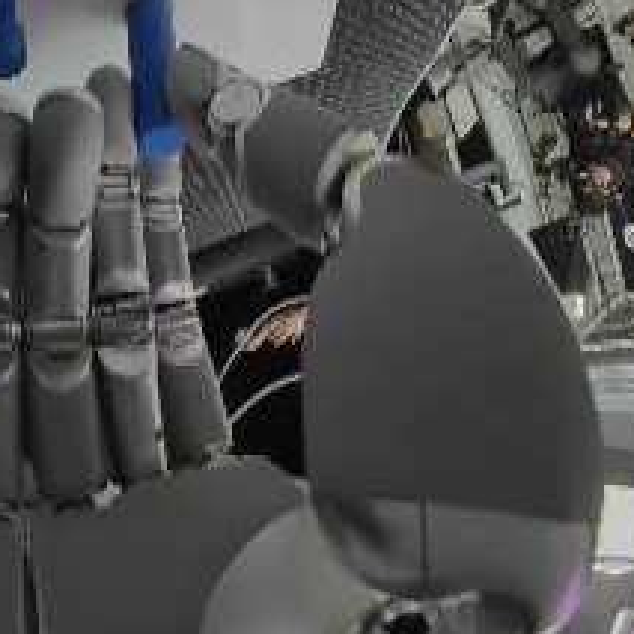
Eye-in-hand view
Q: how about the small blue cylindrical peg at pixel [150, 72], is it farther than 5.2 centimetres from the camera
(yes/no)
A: Yes
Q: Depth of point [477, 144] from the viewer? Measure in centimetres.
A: Maybe 134 centimetres.
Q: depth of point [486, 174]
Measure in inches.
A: About 48 inches from the camera.
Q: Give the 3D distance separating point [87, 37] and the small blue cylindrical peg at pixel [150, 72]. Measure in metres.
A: They're about 0.03 metres apart.
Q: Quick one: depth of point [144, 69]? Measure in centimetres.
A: It's 10 centimetres away.
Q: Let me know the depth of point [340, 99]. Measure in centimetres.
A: The depth is 29 centimetres.
